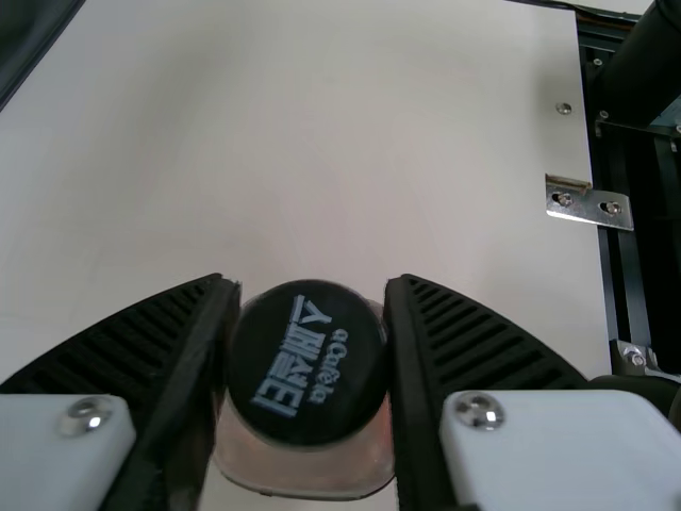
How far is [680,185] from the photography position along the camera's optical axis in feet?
1.123

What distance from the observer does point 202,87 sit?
337mm

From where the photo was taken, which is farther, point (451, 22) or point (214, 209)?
point (451, 22)

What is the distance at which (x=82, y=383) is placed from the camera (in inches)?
3.08

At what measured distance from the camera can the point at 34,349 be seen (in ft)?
0.795

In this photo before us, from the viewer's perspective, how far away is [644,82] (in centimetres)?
33.9

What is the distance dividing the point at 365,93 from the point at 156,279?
0.731 ft

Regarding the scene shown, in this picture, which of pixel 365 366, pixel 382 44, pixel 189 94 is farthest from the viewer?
pixel 382 44

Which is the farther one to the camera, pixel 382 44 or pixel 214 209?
pixel 382 44

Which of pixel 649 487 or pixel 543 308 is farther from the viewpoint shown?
pixel 543 308

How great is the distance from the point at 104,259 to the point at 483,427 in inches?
10.68

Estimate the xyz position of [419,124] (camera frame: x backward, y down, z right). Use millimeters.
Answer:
(-342, -103, 65)

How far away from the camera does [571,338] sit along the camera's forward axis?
27.6cm

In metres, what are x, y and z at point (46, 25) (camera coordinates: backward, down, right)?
(-0.347, -0.189, -0.248)

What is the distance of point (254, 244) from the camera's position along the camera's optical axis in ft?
0.930

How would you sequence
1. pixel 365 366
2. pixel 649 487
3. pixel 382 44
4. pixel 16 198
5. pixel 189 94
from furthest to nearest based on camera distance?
pixel 382 44 → pixel 189 94 → pixel 16 198 → pixel 365 366 → pixel 649 487

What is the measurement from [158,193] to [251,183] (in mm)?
66

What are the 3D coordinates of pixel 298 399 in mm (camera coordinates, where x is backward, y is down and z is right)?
(-91, 33, -9)

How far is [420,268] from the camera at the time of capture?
287mm

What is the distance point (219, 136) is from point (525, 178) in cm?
24.2

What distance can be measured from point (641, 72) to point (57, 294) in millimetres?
465

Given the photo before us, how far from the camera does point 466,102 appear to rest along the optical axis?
14.08 inches

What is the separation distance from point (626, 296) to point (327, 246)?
0.708 feet
